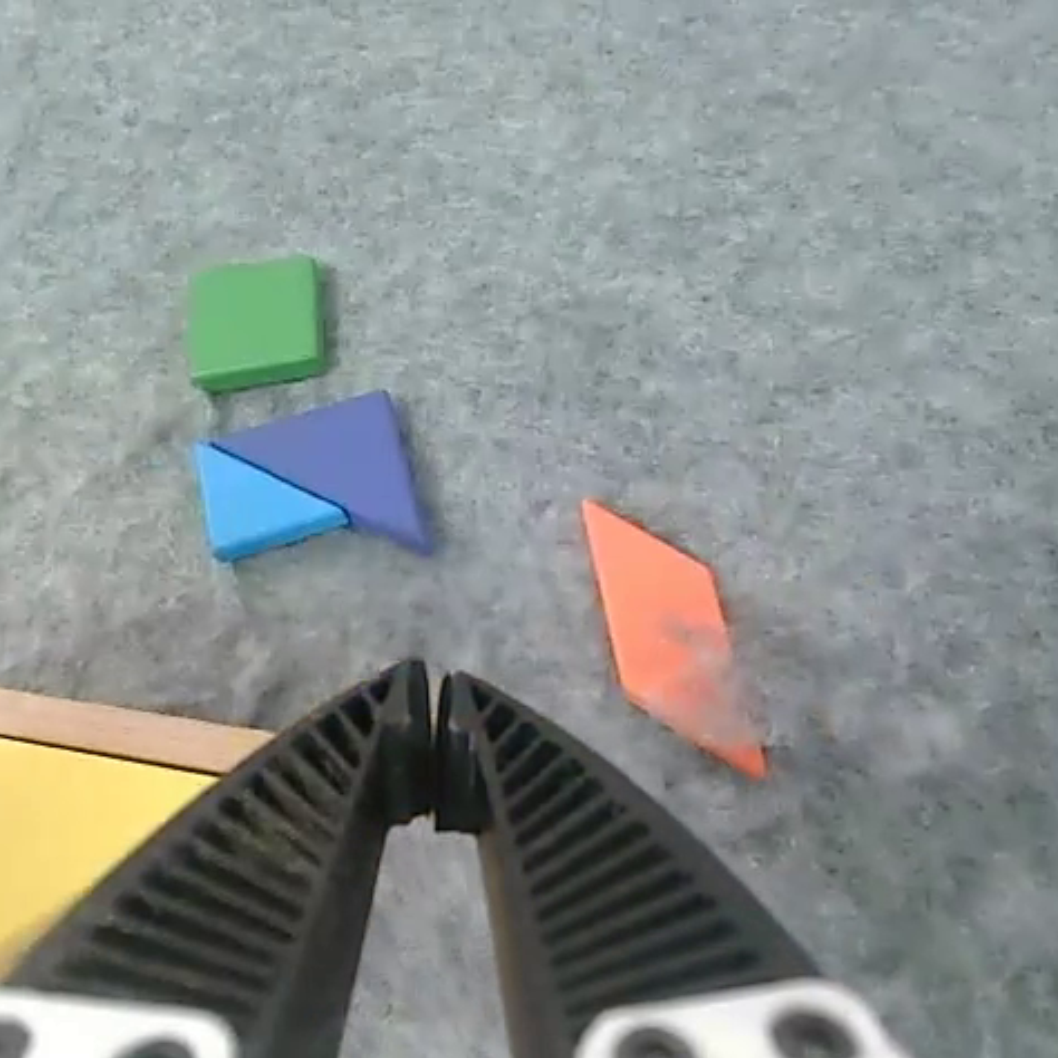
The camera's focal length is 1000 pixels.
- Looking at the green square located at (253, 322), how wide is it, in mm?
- around 40 mm
